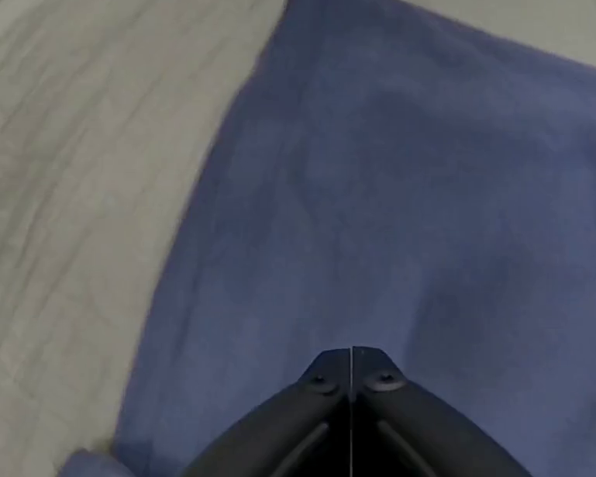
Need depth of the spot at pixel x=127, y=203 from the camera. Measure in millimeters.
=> 177 millimeters
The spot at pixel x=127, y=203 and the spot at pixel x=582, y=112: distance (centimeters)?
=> 21.4 centimeters
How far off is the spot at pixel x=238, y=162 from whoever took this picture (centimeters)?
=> 17.8 centimeters
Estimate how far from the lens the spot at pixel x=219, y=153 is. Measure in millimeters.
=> 180 millimeters
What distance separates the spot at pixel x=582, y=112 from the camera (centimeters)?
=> 17.7 centimeters
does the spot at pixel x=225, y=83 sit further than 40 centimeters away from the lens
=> No
